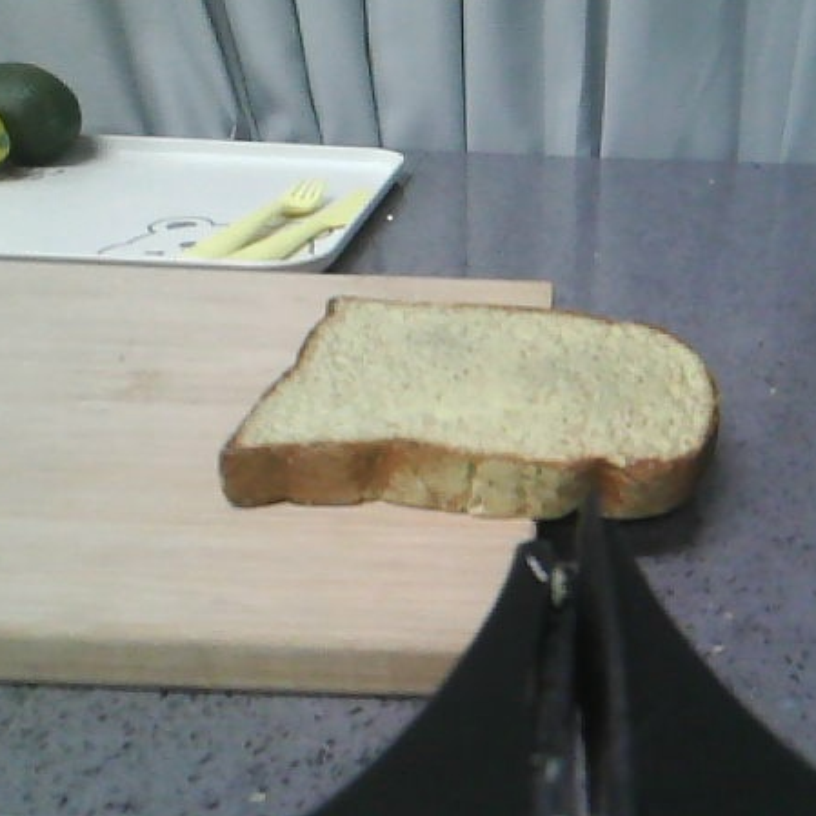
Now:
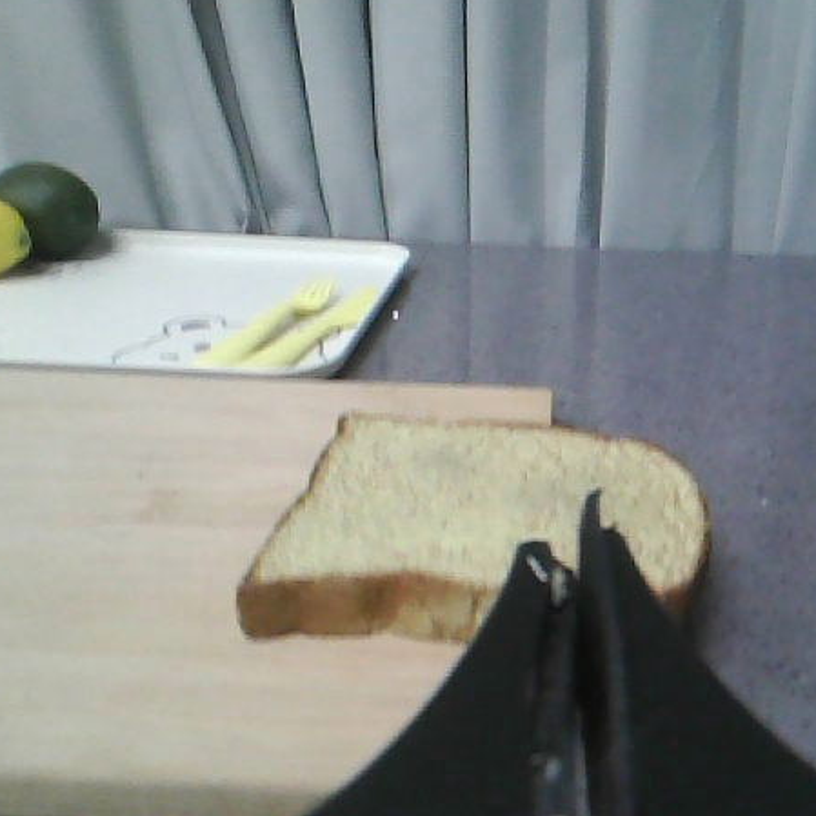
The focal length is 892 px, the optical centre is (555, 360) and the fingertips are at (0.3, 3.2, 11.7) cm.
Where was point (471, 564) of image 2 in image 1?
[467, 432]
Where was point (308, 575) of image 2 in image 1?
[294, 441]
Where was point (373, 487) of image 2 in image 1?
[364, 363]
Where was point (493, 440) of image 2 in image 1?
[490, 322]
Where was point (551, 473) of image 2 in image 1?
[551, 352]
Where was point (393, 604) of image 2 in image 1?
[385, 471]
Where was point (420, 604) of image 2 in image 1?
[413, 471]
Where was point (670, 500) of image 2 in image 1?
[676, 379]
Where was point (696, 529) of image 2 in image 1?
[704, 404]
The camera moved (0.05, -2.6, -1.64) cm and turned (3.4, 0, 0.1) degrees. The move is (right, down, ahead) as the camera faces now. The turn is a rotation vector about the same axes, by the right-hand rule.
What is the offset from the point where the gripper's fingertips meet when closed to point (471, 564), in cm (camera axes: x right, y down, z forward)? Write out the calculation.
In image 1: (467, 432)
Lens distortion: small
Corrected for the turn = (467, 432) rotated by (-3.4, 0, -0.1) degrees = (467, 486)
Parallax in y = 486 - 564 = -78 px
Pixels from centre = 486 - 360 = 126 px
Depth = (focal length × move down - pixels from centre × move ahead) / parallax = (892 × (-2.6) - 126 × (-1.64)) / (-78) = (-2319.2 - (-206.64)) / (-78) = -2112.56 / (-78) = 27.1 cm
Right of the camera = (x - centre x) × depth / focal length = (471 - 555) × 27.1 / 892 = -2.6 cm
Down from the camera = (y - centre y) × depth / focal length = (564 - 360) × 27.1 / 892 = 6.2 cm
From the fingertips = (right, down, depth) - fingertips = (-2.6, 6.2, 27.1) - (0.3, 3.2, 11.7) = (-2.9, 3.0, 15.4) cm
Between the fingers? no
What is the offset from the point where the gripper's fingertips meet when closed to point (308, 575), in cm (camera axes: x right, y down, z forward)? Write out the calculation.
In image 1: (294, 441)
Lens distortion: small
Corrected for the turn = (294, 441) rotated by (-3.4, 0, -0.1) degrees = (292, 495)
Parallax in y = 495 - 575 = -80 px
Pixels from centre = 495 - 360 = 135 px
Depth = (focal length × move down - pixels from centre × move ahead) / parallax = (892 × (-2.6) - 135 × (-1.64)) / (-80) = (-2319.2 - (-221.4)) / (-80) = -2097.8 / (-80) = 26.2 cm
Right of the camera = (x - centre x) × depth / focal length = (308 - 555) × 26.2 / 892 = -7.3 cm
Down from the camera = (y - centre y) × depth / focal length = (575 - 360) × 26.2 / 892 = 6.3 cm
From the fingertips = (right, down, depth) - fingertips = (-7.3, 6.3, 26.2) - (0.3, 3.2, 11.7) = (-7.6, 3.1, 14.5) cm
Between the fingers? no
